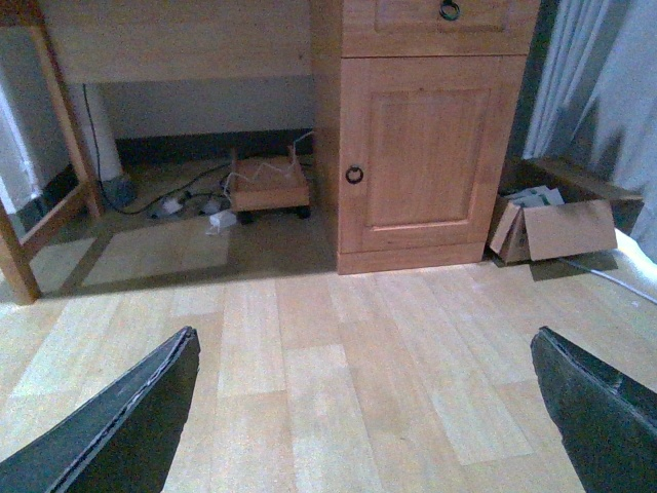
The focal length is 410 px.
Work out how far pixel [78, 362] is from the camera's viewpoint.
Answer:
~83.0 centimetres
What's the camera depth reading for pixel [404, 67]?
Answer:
~82.4 centimetres
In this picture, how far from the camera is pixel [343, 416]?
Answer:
~71.9 centimetres
